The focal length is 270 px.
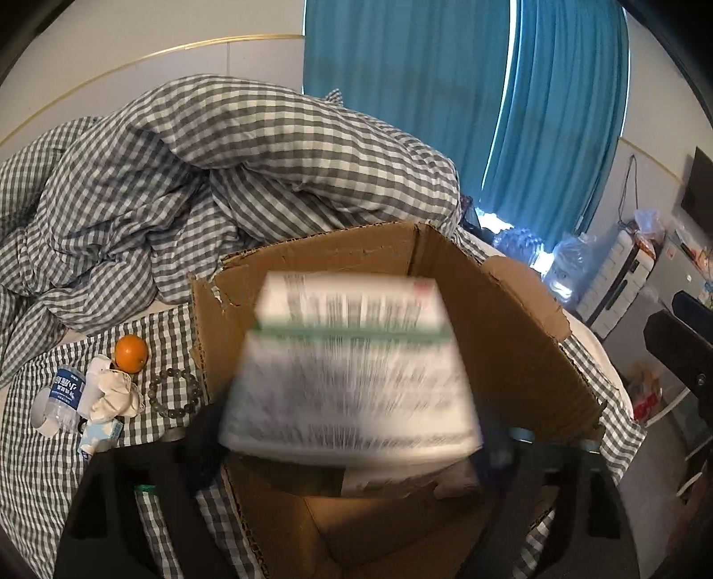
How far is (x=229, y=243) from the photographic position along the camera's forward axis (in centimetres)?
38.7

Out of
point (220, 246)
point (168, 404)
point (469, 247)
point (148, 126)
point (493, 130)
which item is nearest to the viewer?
point (148, 126)

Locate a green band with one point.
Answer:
(352, 333)

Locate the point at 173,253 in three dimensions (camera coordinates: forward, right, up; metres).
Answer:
(0.372, -0.275, 0.083)

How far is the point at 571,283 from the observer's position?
1.265 metres

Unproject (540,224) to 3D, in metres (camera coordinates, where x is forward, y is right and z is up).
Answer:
(1.667, 1.500, 0.624)

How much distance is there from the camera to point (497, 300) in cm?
22.5

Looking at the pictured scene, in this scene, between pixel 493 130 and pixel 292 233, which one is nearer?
pixel 292 233

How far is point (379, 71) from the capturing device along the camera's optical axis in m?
1.044

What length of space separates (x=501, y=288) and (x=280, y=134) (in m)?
0.256

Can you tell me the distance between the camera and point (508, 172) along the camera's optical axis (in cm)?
174.3

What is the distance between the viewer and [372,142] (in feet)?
0.879

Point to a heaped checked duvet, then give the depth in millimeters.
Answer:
(178,178), 312 millimeters

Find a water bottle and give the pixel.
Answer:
(63,397)

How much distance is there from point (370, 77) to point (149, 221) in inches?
53.66

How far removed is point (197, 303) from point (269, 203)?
0.553 ft

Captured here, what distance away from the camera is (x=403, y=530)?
0.633 ft

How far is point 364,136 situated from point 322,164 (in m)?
0.070

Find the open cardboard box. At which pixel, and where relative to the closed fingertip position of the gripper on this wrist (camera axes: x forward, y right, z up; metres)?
[339, 254], offset (0.151, -0.007, 0.087)

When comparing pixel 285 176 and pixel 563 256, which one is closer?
pixel 285 176

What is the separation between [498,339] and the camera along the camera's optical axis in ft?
0.761

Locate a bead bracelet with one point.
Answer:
[176,394]
